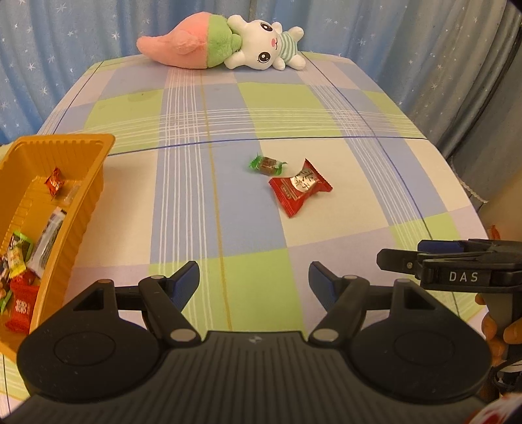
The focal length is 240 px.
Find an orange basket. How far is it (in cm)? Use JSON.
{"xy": [85, 189], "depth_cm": 19.9}
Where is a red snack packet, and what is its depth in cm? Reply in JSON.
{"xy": [299, 186], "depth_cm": 27.4}
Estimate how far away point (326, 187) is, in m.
0.288
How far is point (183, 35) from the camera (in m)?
0.375
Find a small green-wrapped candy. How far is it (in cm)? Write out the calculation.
Location: (267, 163)
Endpoints: (251, 161), (282, 170)
Size in pixels = √((282 - 251)² + (170 - 161)²) = 32 px
True size ≈ 4.2 cm
Distance from the camera = focal length · true size / size in pixels = 240 · 4.2 / 32 = 31.5 cm
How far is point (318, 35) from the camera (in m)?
0.606
